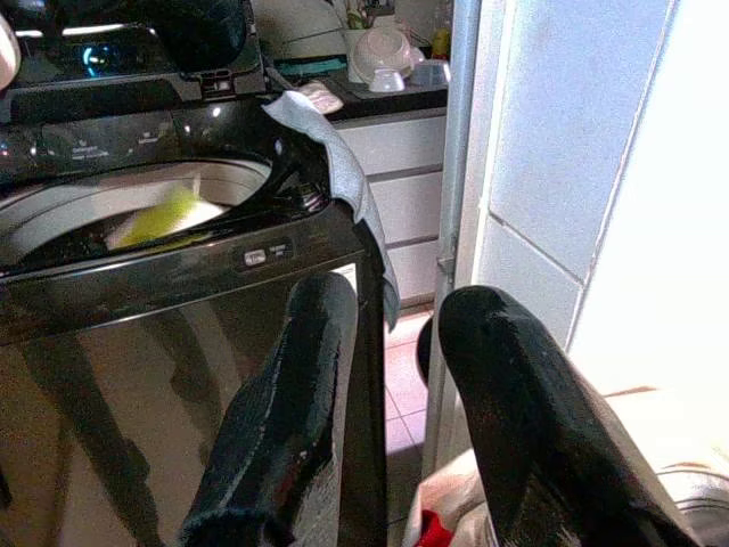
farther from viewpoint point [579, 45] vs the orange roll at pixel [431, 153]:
No orange roll visible.
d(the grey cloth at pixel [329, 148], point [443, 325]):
15.4 inches.
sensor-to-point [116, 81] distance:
25.9 inches.
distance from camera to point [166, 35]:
25.2 inches.
